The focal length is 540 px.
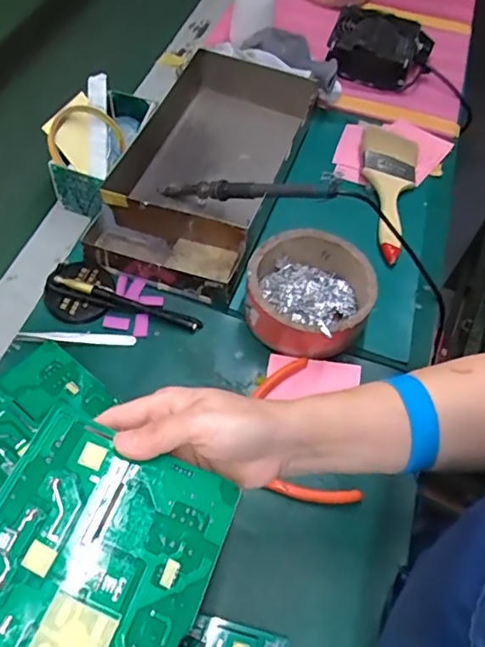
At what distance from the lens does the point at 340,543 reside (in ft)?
1.465

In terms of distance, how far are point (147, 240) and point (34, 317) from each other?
14.0 cm

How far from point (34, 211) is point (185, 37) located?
1.309 ft

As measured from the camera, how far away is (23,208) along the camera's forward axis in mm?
589

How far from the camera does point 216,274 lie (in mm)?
524

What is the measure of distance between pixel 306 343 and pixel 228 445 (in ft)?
0.755

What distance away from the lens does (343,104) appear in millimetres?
740

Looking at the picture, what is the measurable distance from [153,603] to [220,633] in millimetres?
167

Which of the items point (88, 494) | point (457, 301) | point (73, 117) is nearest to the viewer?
point (88, 494)

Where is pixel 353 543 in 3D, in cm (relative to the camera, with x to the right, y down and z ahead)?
(9.0, 17.8, 44.7)

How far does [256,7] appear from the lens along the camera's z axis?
0.744 meters

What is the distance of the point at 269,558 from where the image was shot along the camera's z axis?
1.435 ft

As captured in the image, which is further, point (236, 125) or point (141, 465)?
point (236, 125)

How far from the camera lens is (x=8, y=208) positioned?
0.585 meters

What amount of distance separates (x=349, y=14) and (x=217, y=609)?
0.781 metres

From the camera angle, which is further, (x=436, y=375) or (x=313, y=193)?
(x=313, y=193)

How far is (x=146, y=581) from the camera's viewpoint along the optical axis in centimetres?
27.2

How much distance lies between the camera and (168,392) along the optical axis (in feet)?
1.034

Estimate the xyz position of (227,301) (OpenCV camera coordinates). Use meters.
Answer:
(-0.015, -0.022, 0.538)

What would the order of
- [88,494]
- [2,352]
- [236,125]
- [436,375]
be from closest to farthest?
[88,494], [436,375], [2,352], [236,125]

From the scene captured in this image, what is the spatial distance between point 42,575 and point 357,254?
1.296 feet

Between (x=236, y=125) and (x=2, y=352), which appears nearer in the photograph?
(x=2, y=352)

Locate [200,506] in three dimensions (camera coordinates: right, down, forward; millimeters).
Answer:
(-23, 97, 293)
